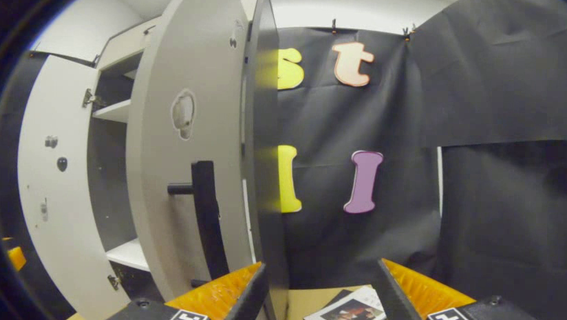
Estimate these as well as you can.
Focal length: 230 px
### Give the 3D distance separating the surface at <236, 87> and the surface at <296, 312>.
~81.0 centimetres

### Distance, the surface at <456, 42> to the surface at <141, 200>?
~95.3 centimetres

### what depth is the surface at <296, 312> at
~62.0 centimetres

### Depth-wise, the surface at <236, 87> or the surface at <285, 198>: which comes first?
the surface at <236, 87>

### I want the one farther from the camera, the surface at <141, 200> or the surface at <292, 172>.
the surface at <292, 172>

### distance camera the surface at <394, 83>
~83.1 centimetres

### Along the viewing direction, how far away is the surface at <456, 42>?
~49.7 centimetres

